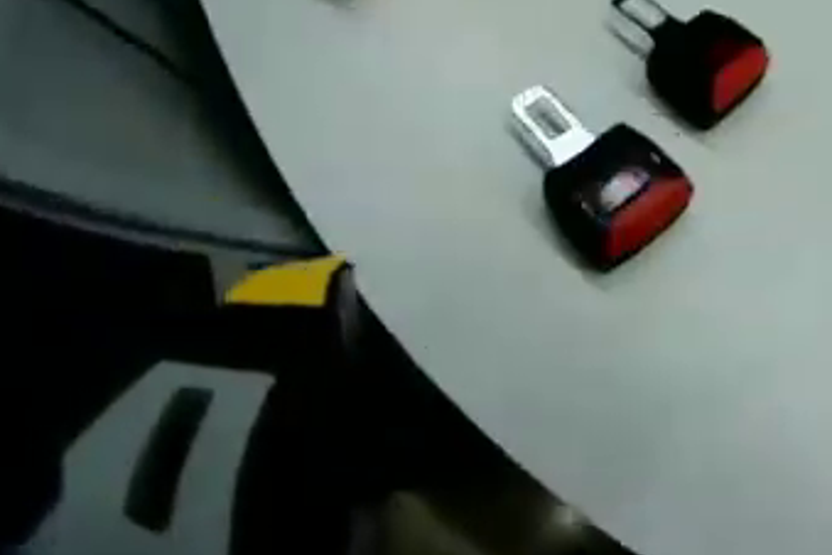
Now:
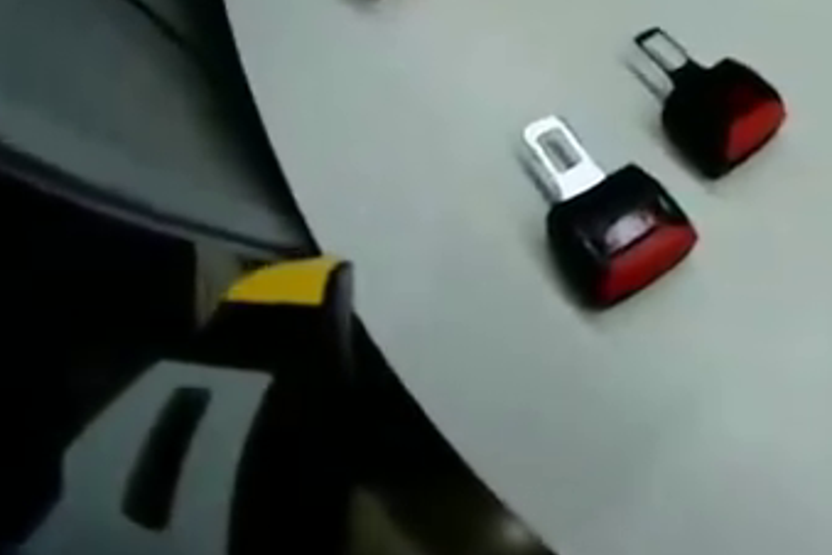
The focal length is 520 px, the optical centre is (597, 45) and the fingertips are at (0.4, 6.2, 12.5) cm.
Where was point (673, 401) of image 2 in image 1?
[684, 361]
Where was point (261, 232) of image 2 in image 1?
[265, 236]
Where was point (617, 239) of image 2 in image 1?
[613, 198]
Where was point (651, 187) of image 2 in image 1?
[642, 145]
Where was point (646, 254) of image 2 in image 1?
[644, 211]
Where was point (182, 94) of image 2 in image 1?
[176, 114]
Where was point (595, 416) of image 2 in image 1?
[611, 380]
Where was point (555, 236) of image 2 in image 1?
[553, 203]
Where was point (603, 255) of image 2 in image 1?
[601, 216]
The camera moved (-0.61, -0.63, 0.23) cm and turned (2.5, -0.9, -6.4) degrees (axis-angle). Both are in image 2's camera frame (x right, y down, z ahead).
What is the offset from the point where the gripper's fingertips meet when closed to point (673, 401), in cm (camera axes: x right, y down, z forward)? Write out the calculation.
Match in image 1: (684, 361)
Lens distortion: too large to triangulate
Depth ≈ 17.0 cm
Right of the camera ≈ 3.0 cm
Down from the camera ≈ 14.1 cm
Offset = (right, down, depth) - fingertips = (3.0, 14.1, 17.0) - (0.4, 6.2, 12.5) = (2.6, 7.9, 4.5) cm
Between the fingers? no
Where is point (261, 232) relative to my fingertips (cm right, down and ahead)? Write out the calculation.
Match in image 1: (265, 236)
Lens distortion: too large to triangulate
Depth ≈ 18.3 cm
Right of the camera ≈ -14.8 cm
Down from the camera ≈ 8.2 cm
Offset = (right, down, depth) - fingertips = (-14.8, 8.2, 18.3) - (0.4, 6.2, 12.5) = (-15.2, 2.0, 5.8) cm
Between the fingers? no
